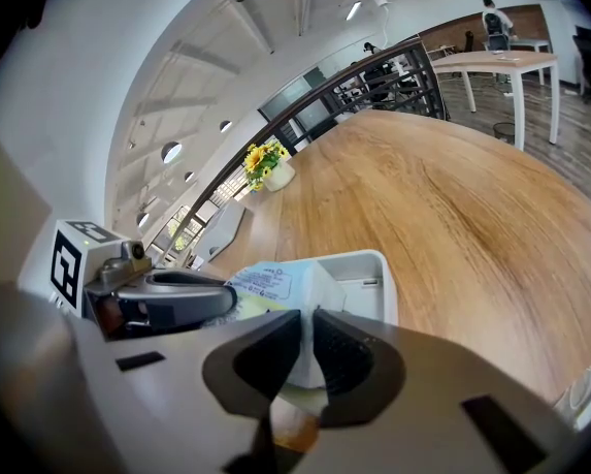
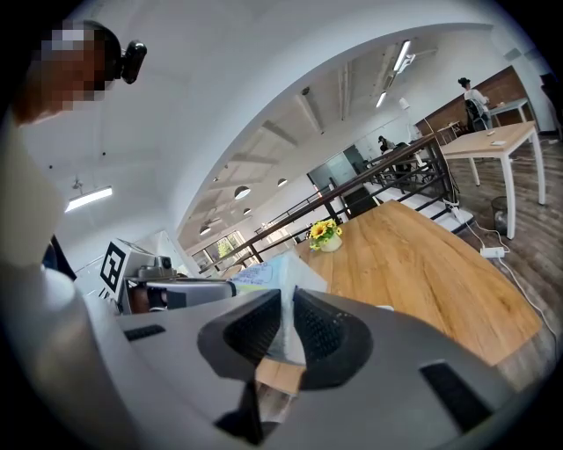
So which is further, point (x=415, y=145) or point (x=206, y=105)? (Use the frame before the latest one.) point (x=206, y=105)
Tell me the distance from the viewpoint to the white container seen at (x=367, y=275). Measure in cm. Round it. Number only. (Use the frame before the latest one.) 14
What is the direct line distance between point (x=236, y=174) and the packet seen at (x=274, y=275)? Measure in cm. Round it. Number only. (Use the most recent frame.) 580
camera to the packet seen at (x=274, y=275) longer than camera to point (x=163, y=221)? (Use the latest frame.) no
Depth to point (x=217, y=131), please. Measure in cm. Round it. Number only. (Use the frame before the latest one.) 480
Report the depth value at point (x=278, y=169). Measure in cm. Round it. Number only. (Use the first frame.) 52
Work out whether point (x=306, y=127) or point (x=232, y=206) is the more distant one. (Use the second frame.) point (x=232, y=206)
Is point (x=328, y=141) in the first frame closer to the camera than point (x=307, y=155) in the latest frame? yes
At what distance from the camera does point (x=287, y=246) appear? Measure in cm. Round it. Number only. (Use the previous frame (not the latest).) 31
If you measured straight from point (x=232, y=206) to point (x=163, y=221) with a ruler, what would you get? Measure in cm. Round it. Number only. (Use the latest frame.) 403
